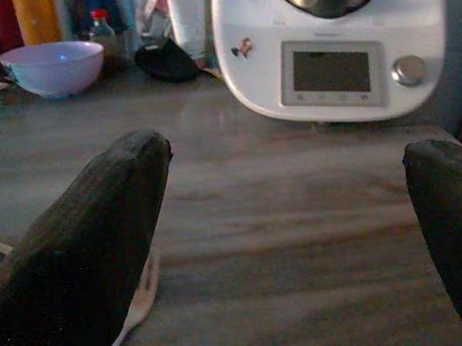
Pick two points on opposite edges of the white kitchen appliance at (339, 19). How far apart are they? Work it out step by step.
True size ≈ 27.8 cm
Endpoints: (213, 19), (444, 19)
Apparent size = 444 − 213 = 231 px
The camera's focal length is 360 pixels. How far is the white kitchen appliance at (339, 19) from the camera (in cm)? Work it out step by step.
Distance from the camera = focal length × true size / apparent size = 360 × 27.8 / 231 = 43.3 cm
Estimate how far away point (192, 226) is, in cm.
27.2
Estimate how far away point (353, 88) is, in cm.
40.8
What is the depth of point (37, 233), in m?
0.059
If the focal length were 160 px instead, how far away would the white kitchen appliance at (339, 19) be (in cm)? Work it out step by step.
Distance from the camera = focal length × true size / apparent size = 160 × 27.8 / 231 = 19.3 cm
